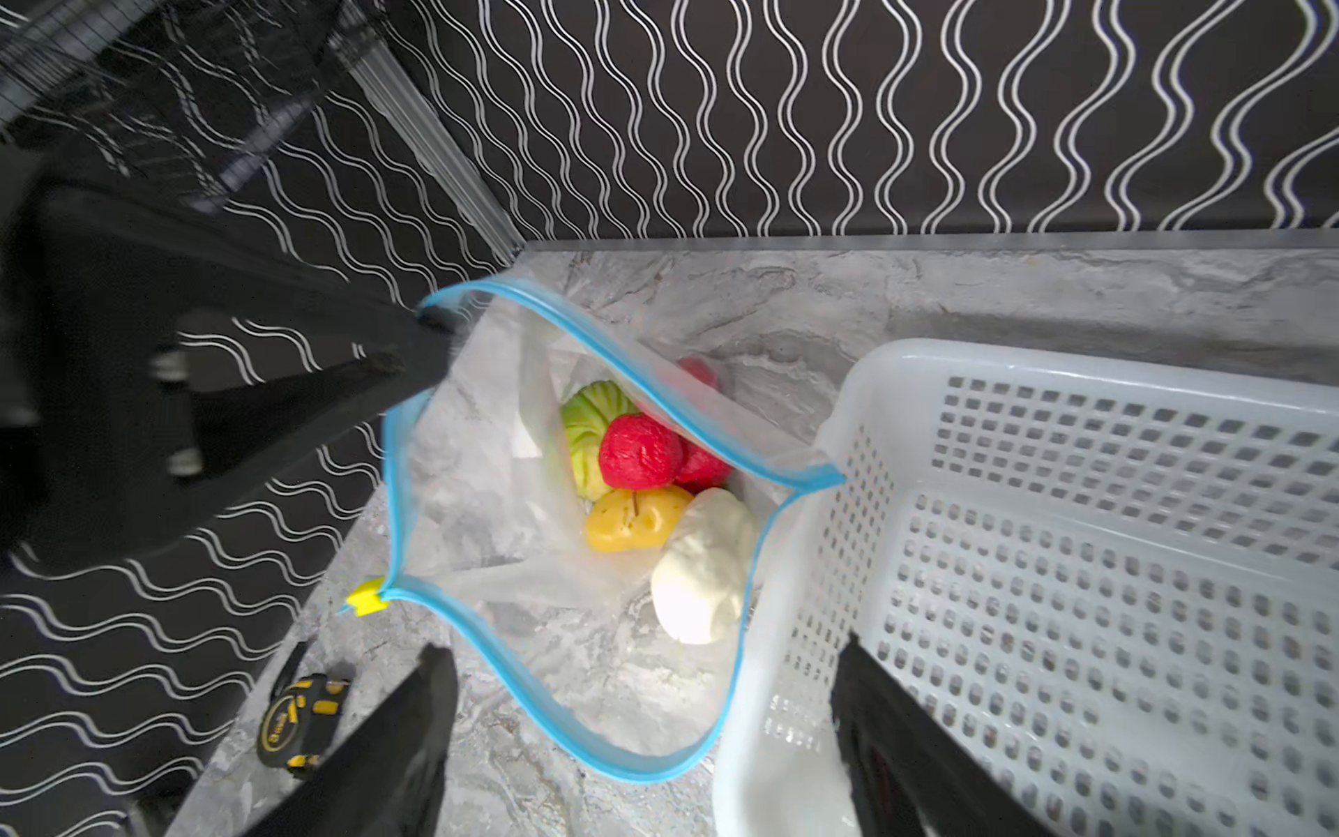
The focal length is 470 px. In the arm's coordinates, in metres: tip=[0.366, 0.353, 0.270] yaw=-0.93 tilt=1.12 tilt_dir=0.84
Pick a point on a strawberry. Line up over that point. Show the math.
Strawberry: at (639, 448)
Going straight down, the gripper lands at: (779, 721)
Offset right in the image ≈ -0.065 m
Offset up in the image ≈ 0.147 m
Image right, in the arm's axes = (cos(yaw), sin(yaw)) = (cos(-0.93), sin(-0.93)) = (0.598, -0.802)
Image up, in the arm's axes = (-sin(yaw), cos(yaw)) = (0.802, 0.598)
Move = offset right * image right + offset up * image up = -0.065 * (0.598, -0.802) + 0.147 * (0.802, 0.598) = (0.079, 0.140) m
New position = tip + move = (0.366, 0.353) + (0.079, 0.140) = (0.445, 0.493) m
Distance to move = sqrt(0.079^2 + 0.140^2) = 0.161 m
Lined up before moving (within 0.02 m)? 0.161 >= 0.02, so no
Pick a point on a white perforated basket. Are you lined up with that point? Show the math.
White perforated basket: at (1071, 542)
Going straight down, the gripper lands at: (779, 721)
Offset right in the image ≈ 0.175 m
Offset up in the image ≈ 0.082 m
Image right, in the arm's axes = (cos(yaw), sin(yaw)) = (cos(-0.93), sin(-0.93)) = (0.598, -0.802)
Image up, in the arm's axes = (-sin(yaw), cos(yaw)) = (0.802, 0.598)
Move = offset right * image right + offset up * image up = 0.175 * (0.598, -0.802) + 0.082 * (0.802, 0.598) = (0.170, -0.091) m
New position = tip + move = (0.366, 0.353) + (0.170, -0.091) = (0.536, 0.262) m
Distance to move = sqrt(0.170^2 + (-0.091)^2) = 0.193 m
Lined up (within 0.02 m)? 0.193 >= 0.02, so no
